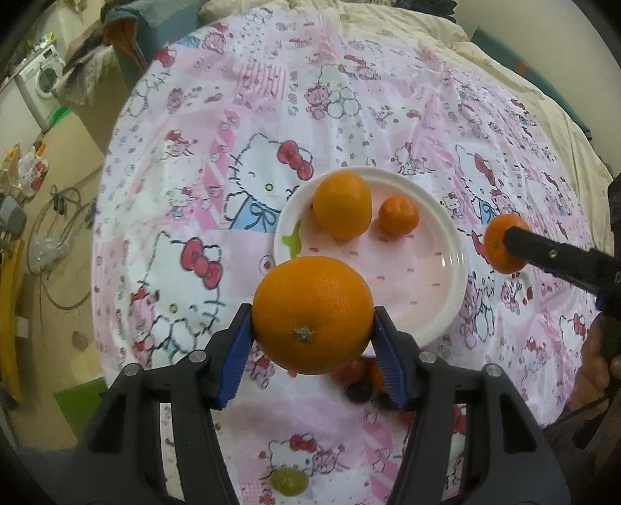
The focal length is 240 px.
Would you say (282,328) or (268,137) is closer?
(282,328)

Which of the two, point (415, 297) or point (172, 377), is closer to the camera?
point (172, 377)

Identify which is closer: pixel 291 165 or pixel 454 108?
pixel 291 165

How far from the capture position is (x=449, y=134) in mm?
325

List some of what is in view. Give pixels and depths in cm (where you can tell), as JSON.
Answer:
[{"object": "cartoon-cat tablecloth", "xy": [194, 194], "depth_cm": 21.2}, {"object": "large orange", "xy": [313, 313], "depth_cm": 9.5}, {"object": "white plate", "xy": [446, 311], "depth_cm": 20.0}, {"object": "green grape", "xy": [289, 481]}, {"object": "small mandarin", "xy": [399, 215], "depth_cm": 22.9}]

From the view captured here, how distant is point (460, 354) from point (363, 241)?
16.4 cm

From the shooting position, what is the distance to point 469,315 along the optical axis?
0.693 feet

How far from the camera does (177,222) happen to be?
0.646 feet

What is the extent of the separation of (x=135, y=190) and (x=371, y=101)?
14.83 inches

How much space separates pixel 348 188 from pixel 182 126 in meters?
0.226

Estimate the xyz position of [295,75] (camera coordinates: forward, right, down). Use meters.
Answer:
(0.329, -0.028, -0.295)

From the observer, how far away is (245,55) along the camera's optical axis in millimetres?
311

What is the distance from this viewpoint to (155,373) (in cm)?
6.2

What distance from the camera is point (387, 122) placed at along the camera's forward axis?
12.76 inches

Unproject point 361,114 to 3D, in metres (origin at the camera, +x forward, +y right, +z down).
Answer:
(0.289, 0.069, -0.187)

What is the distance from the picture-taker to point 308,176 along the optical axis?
10.25 inches

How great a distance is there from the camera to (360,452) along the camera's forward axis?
0.516 feet

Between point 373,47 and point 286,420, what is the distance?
74.3 centimetres
